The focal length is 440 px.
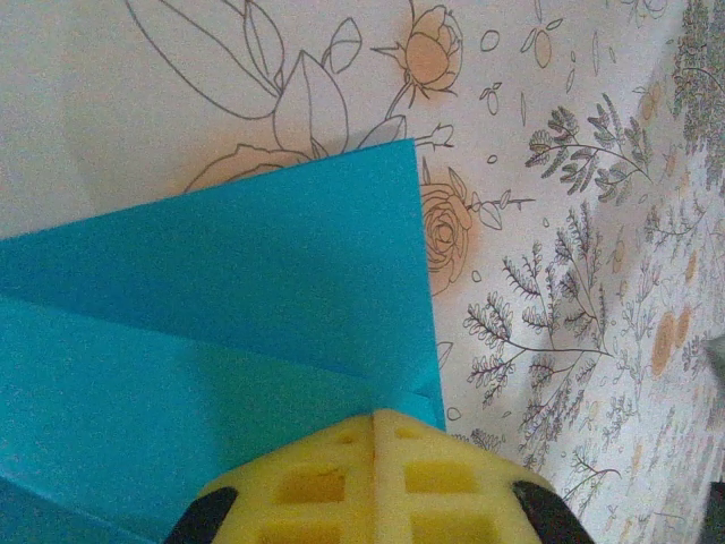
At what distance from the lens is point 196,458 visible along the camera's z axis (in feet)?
0.226

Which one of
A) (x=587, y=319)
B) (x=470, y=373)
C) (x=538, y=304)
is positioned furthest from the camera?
(x=587, y=319)

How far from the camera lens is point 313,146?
0.076 m

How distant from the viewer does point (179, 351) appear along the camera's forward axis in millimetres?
64

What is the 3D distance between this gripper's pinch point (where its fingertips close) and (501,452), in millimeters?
65

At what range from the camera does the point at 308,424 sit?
0.081 meters

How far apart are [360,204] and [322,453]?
0.044 meters

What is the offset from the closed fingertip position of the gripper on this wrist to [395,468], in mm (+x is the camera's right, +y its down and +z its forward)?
(3, -4, -25)

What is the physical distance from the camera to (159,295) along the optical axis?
0.198 ft

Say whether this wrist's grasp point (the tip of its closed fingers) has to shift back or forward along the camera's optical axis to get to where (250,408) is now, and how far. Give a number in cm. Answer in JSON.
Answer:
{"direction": "back", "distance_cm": 2.1}

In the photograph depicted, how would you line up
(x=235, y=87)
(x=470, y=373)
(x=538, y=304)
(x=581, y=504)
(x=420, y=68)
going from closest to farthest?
1. (x=235, y=87)
2. (x=420, y=68)
3. (x=470, y=373)
4. (x=538, y=304)
5. (x=581, y=504)

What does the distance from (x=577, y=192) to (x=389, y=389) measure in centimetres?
10.0

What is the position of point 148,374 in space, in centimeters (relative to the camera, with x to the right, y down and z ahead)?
(-3.1, 1.4, 6.2)

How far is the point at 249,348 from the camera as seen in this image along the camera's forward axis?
0.071 m

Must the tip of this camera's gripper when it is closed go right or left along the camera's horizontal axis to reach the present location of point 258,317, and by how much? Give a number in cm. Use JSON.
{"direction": "left", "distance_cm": 1.9}

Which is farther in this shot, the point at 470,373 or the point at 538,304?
the point at 538,304

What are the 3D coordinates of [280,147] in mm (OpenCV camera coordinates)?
(-14, -20, 72)

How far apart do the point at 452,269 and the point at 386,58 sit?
0.050 meters

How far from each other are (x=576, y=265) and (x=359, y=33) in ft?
0.378

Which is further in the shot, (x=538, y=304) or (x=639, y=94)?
(x=639, y=94)

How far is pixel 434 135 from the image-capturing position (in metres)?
0.096

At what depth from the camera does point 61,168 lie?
53 mm

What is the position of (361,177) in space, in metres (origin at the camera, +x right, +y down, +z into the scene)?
(-0.001, -0.017, 0.081)

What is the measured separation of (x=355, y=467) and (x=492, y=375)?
2.76 inches

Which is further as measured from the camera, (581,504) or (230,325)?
(581,504)

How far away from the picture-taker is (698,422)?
14.58 inches
